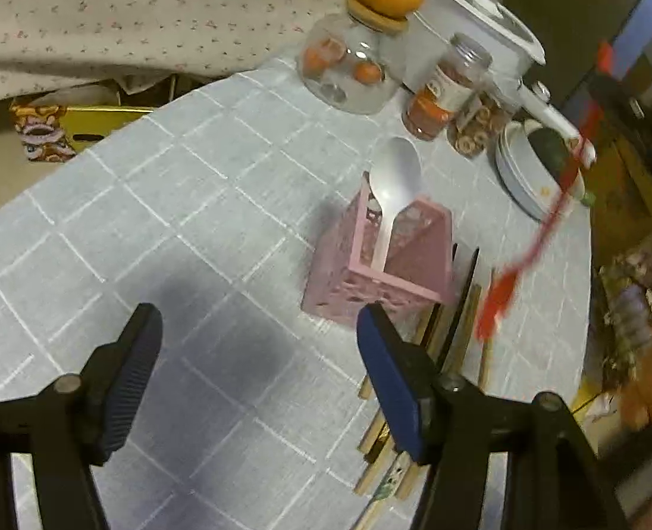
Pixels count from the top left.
camera range to point (106, 179) (inches):
10.6
point (410, 432) observed depth (inches):
3.1
estimated depth of point (218, 8) (inches):
18.2
point (185, 75) z distance from camera (inches):
20.6
point (33, 221) vs point (206, 36) closest:
point (33, 221)
viewer distance to point (413, 2) (inches):
12.9
